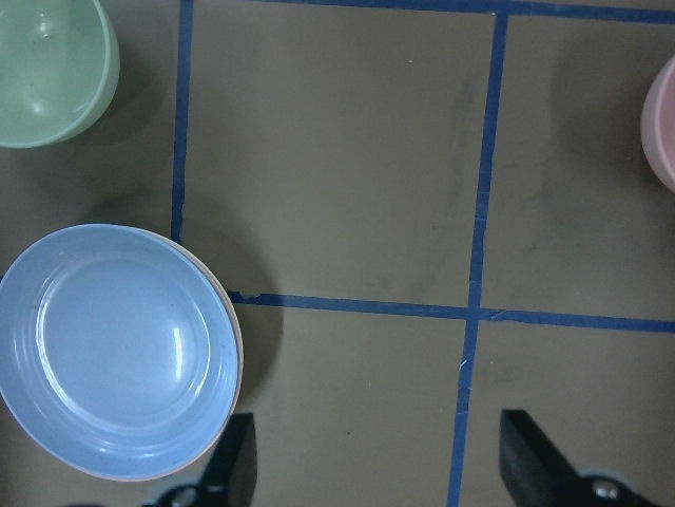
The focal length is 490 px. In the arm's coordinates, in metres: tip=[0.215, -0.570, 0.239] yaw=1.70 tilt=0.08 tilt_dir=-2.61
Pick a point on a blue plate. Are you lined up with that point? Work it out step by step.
Blue plate: at (120, 340)
Going straight down, the gripper lands at: (365, 313)
Offset right in the picture: about -0.200 m
Offset up in the picture: about -0.017 m
Picture right, in the arm's axes = (cos(yaw), sin(yaw)) = (cos(1.70), sin(1.70)) = (-0.129, 0.992)
Picture up, in the arm's axes = (-sin(yaw), cos(yaw)) = (-0.992, -0.129)
Move = offset right * picture right + offset up * picture up = -0.200 * (-0.129, 0.992) + (-0.017) * (-0.992, -0.129) = (0.043, -0.196) m
Goal = tip + move = (0.215, -0.570) + (0.043, -0.196) = (0.258, -0.766) m
Distance to move = sqrt(0.043^2 + (-0.196)^2) = 0.201 m
Lined up (within 0.02 m)? 0.201 >= 0.02, so no
